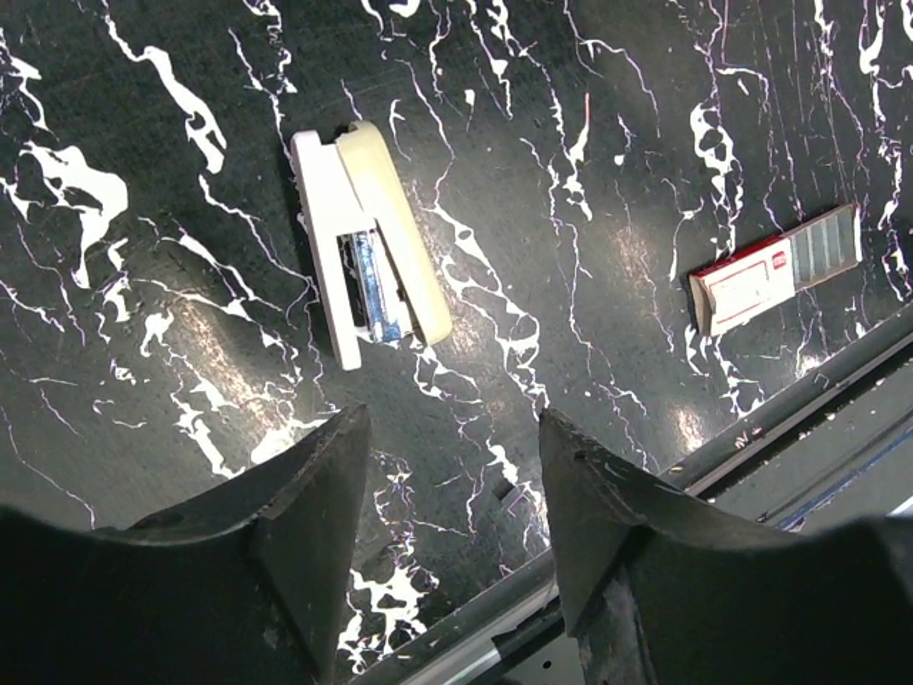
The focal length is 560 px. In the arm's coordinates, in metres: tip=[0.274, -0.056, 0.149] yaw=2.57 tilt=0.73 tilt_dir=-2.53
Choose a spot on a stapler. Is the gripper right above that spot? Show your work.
Stapler: at (353, 199)
Going straight down, the gripper lands at: (371, 340)
Error right in the image ≈ -0.008 m
Error up in the image ≈ 0.064 m
Image right, in the arm's axes = (cos(yaw), sin(yaw)) = (cos(2.57), sin(2.57)) = (-0.841, 0.541)
Image up, in the arm's axes = (-sin(yaw), cos(yaw)) = (-0.541, -0.841)
Move = error right × image right + error up × image up = -0.008 × (-0.841, 0.541) + 0.064 × (-0.541, -0.841) = (-0.028, -0.058) m
Target = tip + move = (0.274, -0.056) + (-0.028, -0.058) = (0.246, -0.114) m
Distance to move = √((-0.028)² + (-0.058)²) = 0.064 m
Lined up (within 0.02 m)? 0.064 ≥ 0.02, so no
